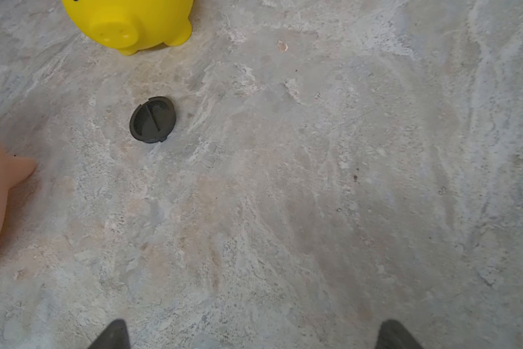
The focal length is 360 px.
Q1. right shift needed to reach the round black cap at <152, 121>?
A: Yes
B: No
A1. B: No

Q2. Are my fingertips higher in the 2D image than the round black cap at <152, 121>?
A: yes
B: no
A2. B: no

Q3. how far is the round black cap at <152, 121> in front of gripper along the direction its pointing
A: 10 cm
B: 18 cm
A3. B: 18 cm

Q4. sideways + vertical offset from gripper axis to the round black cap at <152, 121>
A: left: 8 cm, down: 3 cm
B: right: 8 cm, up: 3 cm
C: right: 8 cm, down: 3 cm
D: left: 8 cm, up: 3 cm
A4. A: left: 8 cm, down: 3 cm

